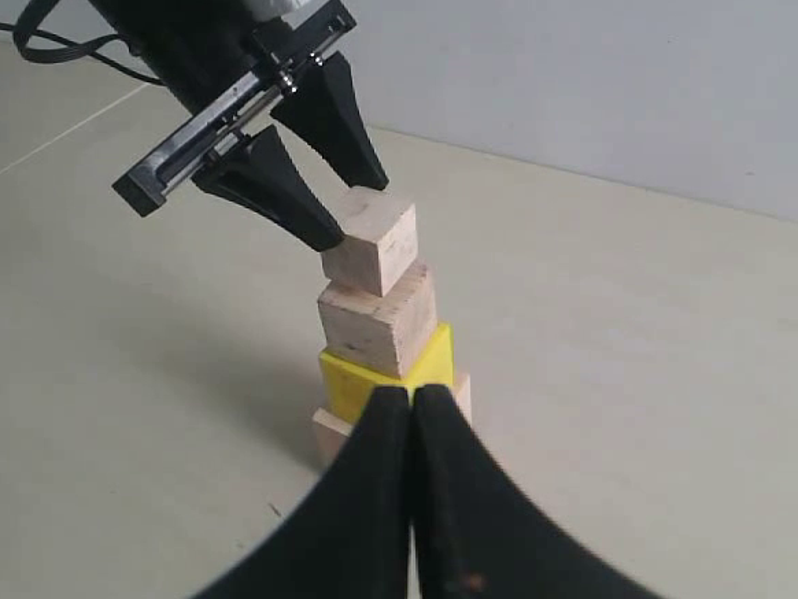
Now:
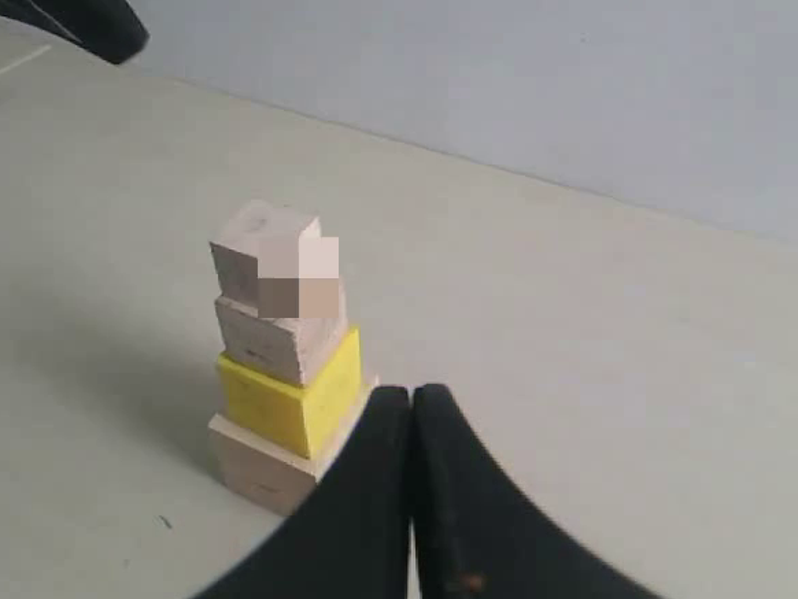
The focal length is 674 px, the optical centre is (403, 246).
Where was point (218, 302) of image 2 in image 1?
[320, 300]
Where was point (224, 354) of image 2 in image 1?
[325, 350]
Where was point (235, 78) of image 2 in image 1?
hidden
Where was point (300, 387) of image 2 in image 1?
[398, 378]
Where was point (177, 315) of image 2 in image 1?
[276, 321]
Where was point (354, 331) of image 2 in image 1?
[445, 328]
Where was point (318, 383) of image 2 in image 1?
[414, 375]
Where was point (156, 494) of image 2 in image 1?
[264, 484]
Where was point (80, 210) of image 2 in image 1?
[186, 227]
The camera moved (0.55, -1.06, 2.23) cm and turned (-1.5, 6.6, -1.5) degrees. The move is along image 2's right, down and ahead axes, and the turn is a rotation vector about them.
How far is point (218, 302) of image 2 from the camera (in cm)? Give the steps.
In image 1: (320, 300)
Lens distortion: small
Without the rotation = (320, 300) rotated by (1.5, -6.6, 1.5) degrees = (239, 280)
Shift in y = 280 − 302 = -22 px
Pixels from centre = 280 − 246 = 34 px
Depth = (focal length × move down − pixels from centre × move ahead) ÷ shift = (674 × (-1.06) − 34 × 2.23) ÷ (-22) = (-714.44 − 75.82) ÷ (-22) = -790.26 ÷ (-22) = 35.9 cm
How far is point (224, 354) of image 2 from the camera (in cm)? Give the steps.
In image 1: (325, 350)
Lens distortion: small
Without the rotation = (325, 350) rotated by (1.5, -6.6, 1.5) degrees = (243, 331)
Shift in y = 331 − 354 = -23 px
Pixels from centre = 331 − 246 = 85 px
Depth = (focal length × move down − pixels from centre × move ahead) ÷ shift = (674 × (-1.06) − 85 × 2.23) ÷ (-23) = (-714.44 − 189.55) ÷ (-23) = -903.99 ÷ (-23) = 39.3 cm
